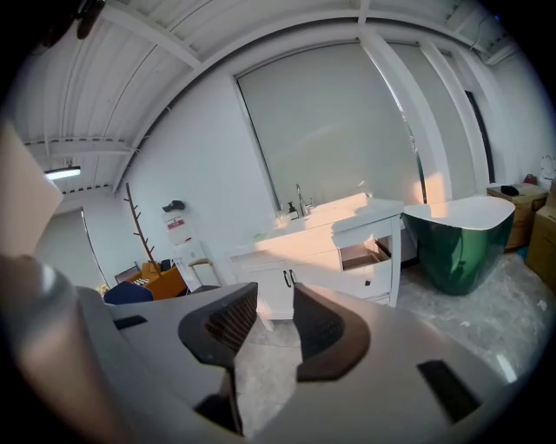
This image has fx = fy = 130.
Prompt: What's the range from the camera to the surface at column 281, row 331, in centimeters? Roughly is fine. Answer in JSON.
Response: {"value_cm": 86}

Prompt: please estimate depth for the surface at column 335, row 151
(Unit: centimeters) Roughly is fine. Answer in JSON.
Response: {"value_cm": 104}

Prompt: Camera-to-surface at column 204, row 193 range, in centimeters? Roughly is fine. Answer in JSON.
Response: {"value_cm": 133}

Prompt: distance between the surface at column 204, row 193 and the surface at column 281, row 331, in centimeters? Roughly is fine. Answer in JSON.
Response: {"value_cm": 153}

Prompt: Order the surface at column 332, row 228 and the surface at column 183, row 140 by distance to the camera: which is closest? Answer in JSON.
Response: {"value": "surface at column 332, row 228"}

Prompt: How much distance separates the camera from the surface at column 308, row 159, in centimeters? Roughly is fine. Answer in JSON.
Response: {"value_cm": 112}

